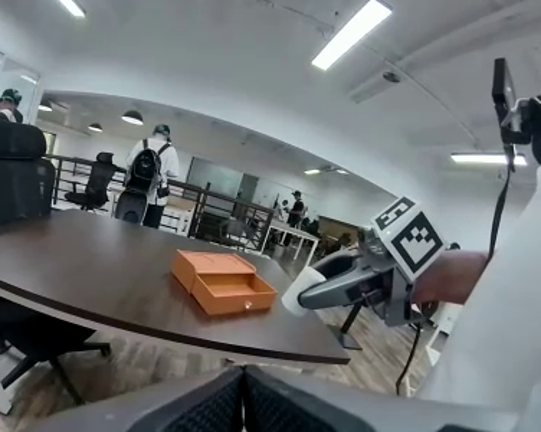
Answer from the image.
Say the depth of pixel (160, 349). Use feet. A rough figure will do. Leave out the unit. Answer: 4
Is pixel (390, 386) farther from the camera than pixel (394, 354)? Reply YES or NO. Answer: NO.
Tell me: pixel (380, 234) or pixel (123, 146), which is nearer the camera? Answer: pixel (380, 234)
What's the length of the vector from pixel (160, 349) to pixel (123, 146) (feet)? A rough figure will do. Leave out the unit. Answer: 19
